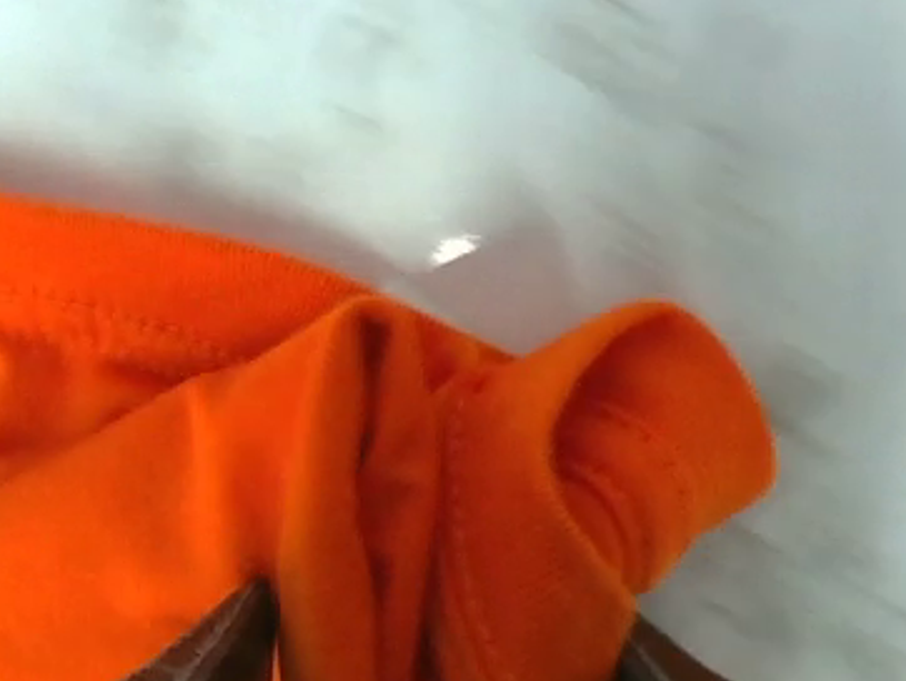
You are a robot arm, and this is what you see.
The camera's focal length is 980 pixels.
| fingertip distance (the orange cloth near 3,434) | 3 in |
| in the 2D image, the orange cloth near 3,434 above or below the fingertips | above |
